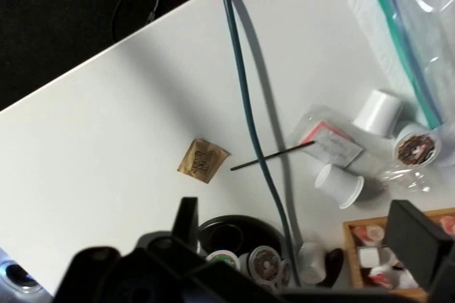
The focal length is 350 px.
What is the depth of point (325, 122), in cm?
43.2
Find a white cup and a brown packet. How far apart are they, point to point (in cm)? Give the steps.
White cup: at (339, 185), depth ≈ 43.6 cm
Brown packet: at (202, 160), depth ≈ 48.2 cm
Gap in the image plane ≈ 17.6 cm
Depth gap = 48.2 − 43.6 = 4.6 cm
Distance = √(gap in the image plane² + depth gap²) = √(17.6² + 4.6²) = 18.2 cm
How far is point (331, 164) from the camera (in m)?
0.46
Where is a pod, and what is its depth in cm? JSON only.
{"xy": [417, 150], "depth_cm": 40.0}
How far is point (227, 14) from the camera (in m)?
0.38
